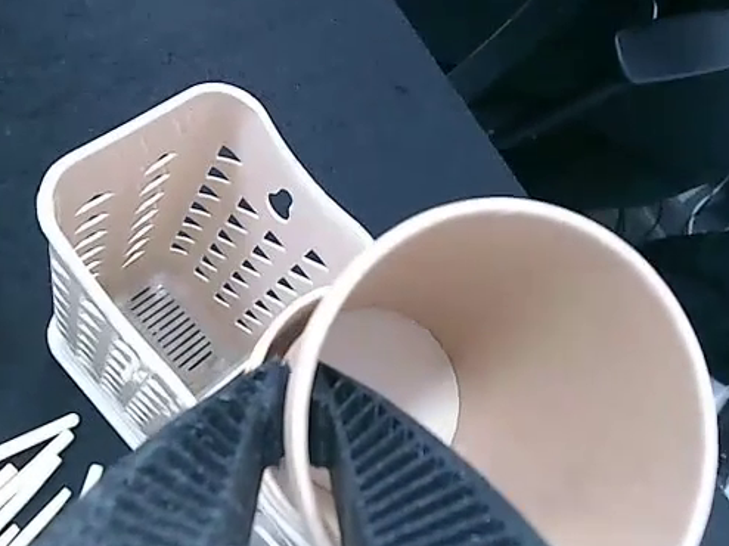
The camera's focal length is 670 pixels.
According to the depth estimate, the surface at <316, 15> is 405 mm from the camera.
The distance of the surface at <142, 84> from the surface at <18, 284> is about 121 mm.
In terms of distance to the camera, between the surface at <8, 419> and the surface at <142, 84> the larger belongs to the surface at <142, 84>.
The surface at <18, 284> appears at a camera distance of 303 mm.
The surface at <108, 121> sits 337 mm from the camera.
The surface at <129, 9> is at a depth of 357 mm.
